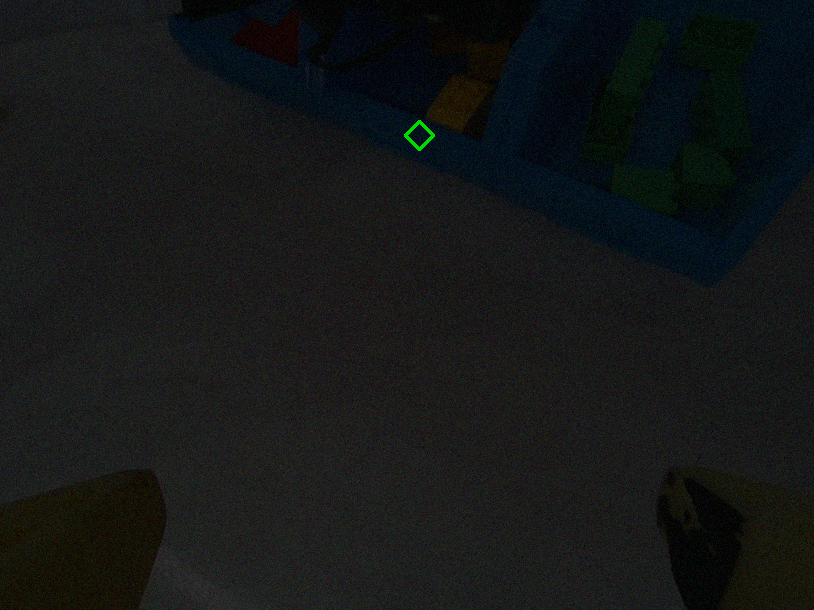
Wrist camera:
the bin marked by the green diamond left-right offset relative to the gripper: Right 0.009 m.
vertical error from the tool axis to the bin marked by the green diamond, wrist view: Up 0.027 m.
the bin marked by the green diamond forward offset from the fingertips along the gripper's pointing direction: 0.293 m.
